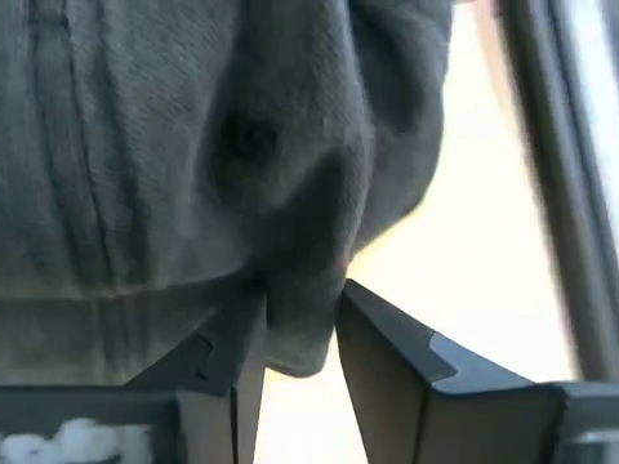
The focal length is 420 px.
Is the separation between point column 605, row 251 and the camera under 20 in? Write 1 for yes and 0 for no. 1
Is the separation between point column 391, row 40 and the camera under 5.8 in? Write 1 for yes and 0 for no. 1
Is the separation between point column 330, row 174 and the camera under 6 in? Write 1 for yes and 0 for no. 1
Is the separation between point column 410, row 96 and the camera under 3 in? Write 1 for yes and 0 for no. 0
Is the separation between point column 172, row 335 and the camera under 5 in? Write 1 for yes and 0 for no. 1
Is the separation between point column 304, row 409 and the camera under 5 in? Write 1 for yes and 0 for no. 0
